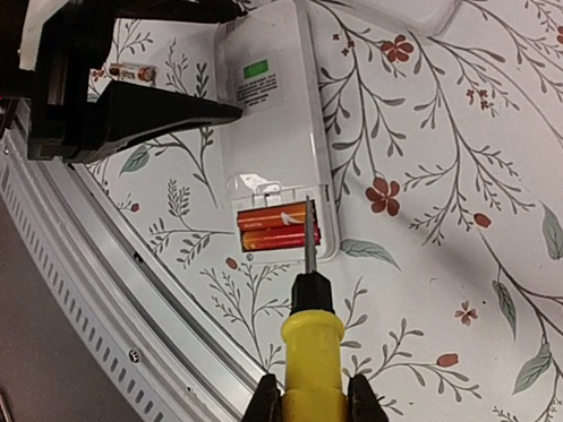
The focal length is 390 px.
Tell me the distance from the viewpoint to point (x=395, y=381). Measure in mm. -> Roughly 180 mm from the viewpoint.
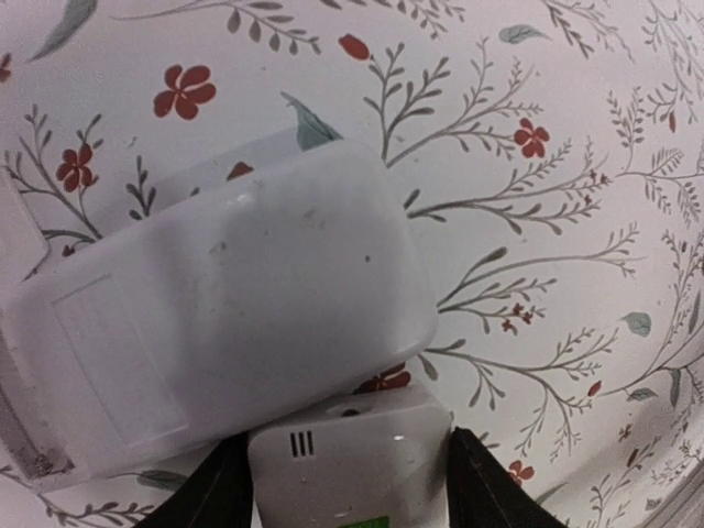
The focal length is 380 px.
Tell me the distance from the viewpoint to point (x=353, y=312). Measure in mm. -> Roughly 80 mm from the viewpoint.
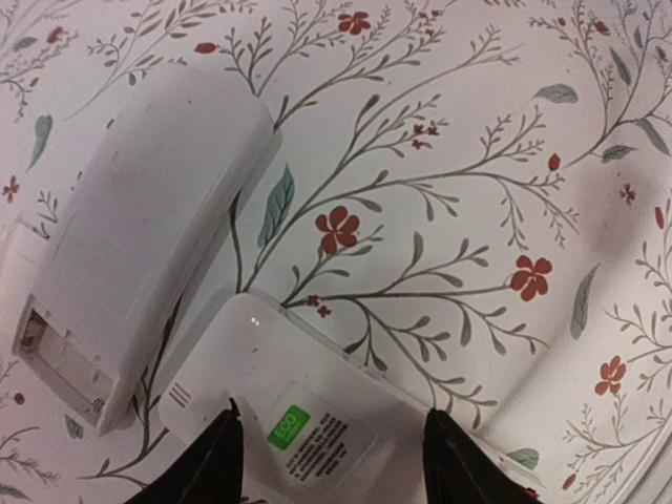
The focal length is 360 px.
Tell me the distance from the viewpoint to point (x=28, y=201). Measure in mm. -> Roughly 118 mm from the viewpoint.
